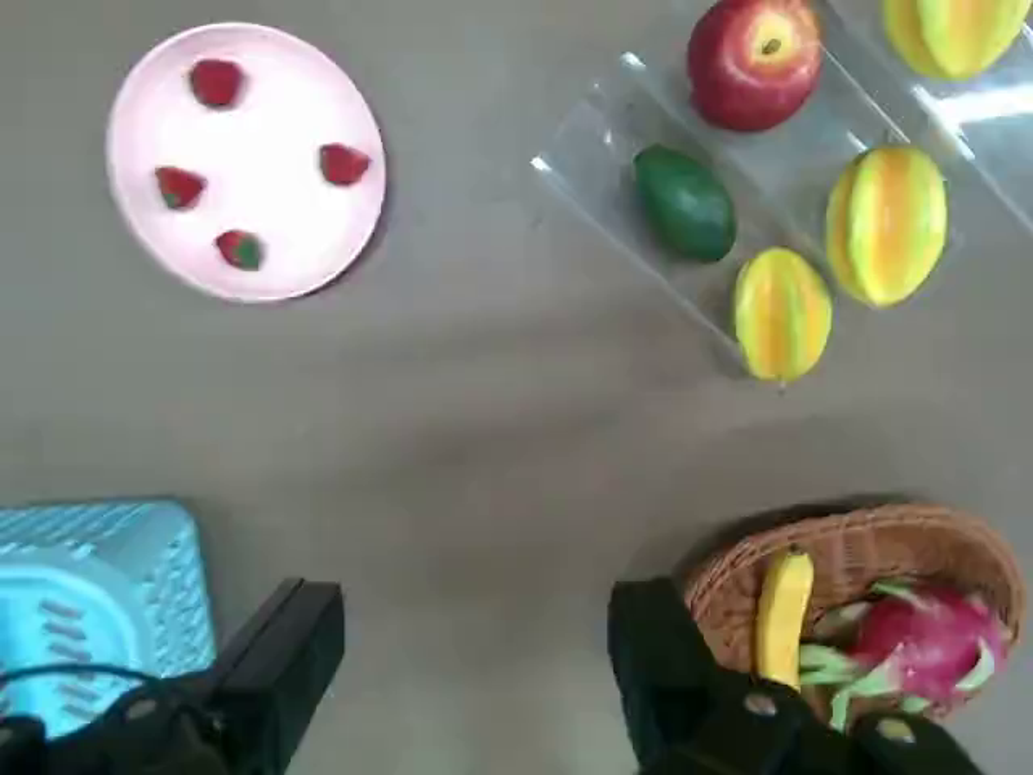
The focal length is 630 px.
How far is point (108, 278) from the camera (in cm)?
49.8
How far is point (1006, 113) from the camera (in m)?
0.531
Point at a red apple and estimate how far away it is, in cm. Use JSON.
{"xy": [754, 49], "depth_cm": 35.5}
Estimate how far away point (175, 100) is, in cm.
46.1
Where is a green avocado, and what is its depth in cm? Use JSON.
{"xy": [686, 202], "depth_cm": 44.5}
